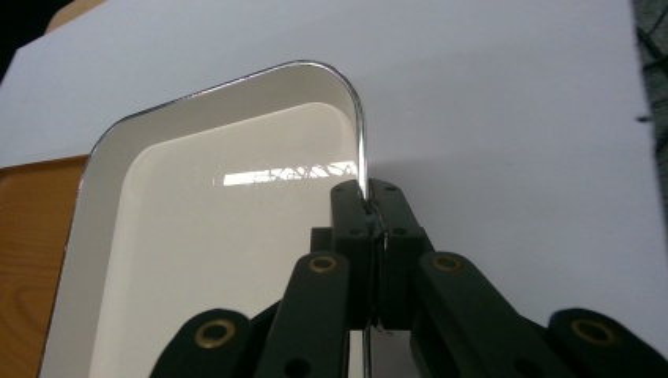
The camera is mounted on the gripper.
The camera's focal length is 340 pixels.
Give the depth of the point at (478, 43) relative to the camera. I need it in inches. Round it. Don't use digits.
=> Six inches.
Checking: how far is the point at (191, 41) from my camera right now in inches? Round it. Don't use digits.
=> Twelve inches.
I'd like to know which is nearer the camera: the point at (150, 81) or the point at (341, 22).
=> The point at (341, 22).
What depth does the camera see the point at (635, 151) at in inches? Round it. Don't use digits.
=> Five inches.
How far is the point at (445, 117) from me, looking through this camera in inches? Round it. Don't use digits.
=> Six inches.
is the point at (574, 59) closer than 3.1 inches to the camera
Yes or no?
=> No.
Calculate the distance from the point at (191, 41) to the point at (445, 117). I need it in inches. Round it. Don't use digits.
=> Ten inches.
